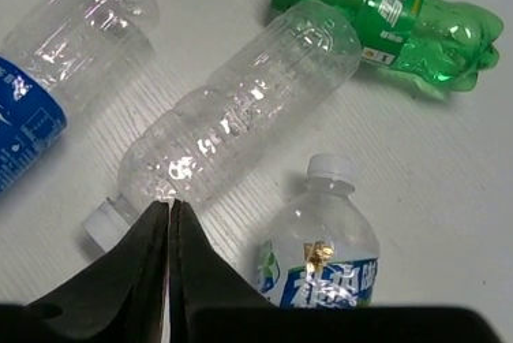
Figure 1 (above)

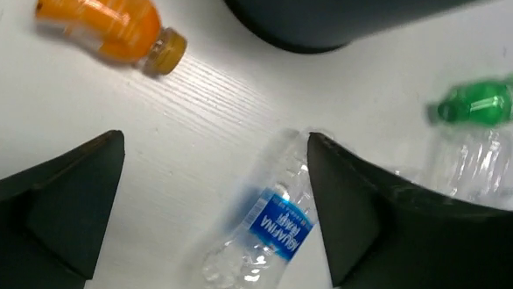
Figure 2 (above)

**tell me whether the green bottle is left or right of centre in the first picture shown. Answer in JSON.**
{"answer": "right"}

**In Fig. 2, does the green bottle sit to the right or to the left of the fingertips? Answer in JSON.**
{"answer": "right"}

